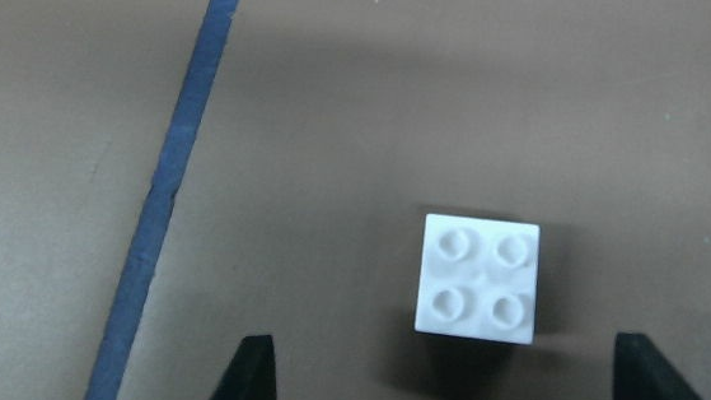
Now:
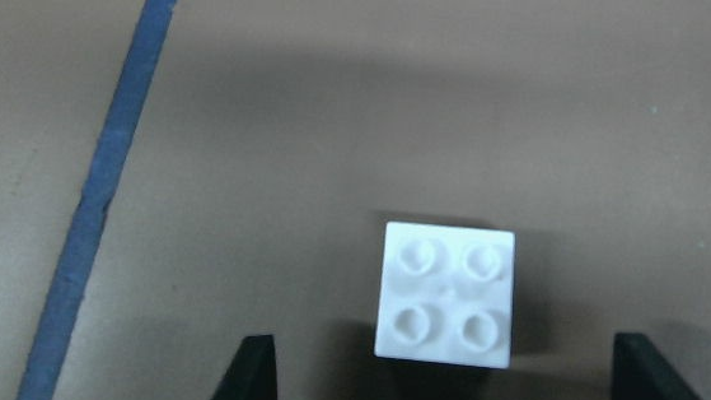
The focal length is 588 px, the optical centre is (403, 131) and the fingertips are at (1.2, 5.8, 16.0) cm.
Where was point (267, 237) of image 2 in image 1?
[317, 224]
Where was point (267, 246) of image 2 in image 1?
[317, 232]
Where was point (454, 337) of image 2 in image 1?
[485, 316]
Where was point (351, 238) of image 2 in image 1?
[393, 227]
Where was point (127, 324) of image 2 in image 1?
[193, 298]
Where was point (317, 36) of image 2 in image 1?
[362, 42]
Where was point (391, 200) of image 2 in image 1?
[429, 192]
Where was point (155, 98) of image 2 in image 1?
[217, 98]
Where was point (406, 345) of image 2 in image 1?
[442, 322]
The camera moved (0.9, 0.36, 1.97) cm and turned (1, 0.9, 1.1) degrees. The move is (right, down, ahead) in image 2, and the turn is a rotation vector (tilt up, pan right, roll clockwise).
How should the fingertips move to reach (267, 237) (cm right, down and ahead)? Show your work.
Match in image 1: (317, 224)
Lens distortion: small
Without the rotation = (317, 224) rotated by (-1, -0.9, -1.1) degrees = (309, 237)
Disparity in x = 309 - 267 = 42 px
Pixels from centre = 309 - 403 = -94 px
Depth = (focal length * move right - pixels from centre * move ahead) / disparity = (588 * 0.9 - (-94) * 1.97) / 42 = (529.2 - (-185.18)) / 42 = 714.38 / 42 = 17.0 cm
Right of the camera = (x - centre x) * depth / focal length = (267 - 403) * 17.0 / 588 = -3.9 cm
Down from the camera = (y - centre y) * depth / focal length = (237 - 131) * 17.0 / 588 = 3.1 cm
From the fingertips = (right, down, depth) - fingertips = (-3.9, 3.1, 17.0) - (1.2, 5.8, 16.0) = (-5.1, -2.7, 1.0) cm
Is that point where the fingertips would close? no
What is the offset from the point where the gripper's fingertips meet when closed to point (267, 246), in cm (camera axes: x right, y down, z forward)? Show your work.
Match in image 1: (317, 232)
Lens distortion: small
Without the rotation = (317, 232) rotated by (-1, -0.9, -1.1) degrees = (309, 245)
Disparity in x = 309 - 267 = 42 px
Pixels from centre = 309 - 403 = -94 px
Depth = (focal length * move right - pixels from centre * move ahead) / disparity = (588 * 0.9 - (-94) * 1.97) / 42 = (529.2 - (-185.18)) / 42 = 714.38 / 42 = 17.0 cm
Right of the camera = (x - centre x) * depth / focal length = (267 - 403) * 17.0 / 588 = -3.9 cm
Down from the camera = (y - centre y) * depth / focal length = (246 - 131) * 17.0 / 588 = 3.3 cm
From the fingertips = (right, down, depth) - fingertips = (-3.9, 3.3, 17.0) - (1.2, 5.8, 16.0) = (-5.1, -2.5, 1.0) cm
Is that point where the fingertips would close? no
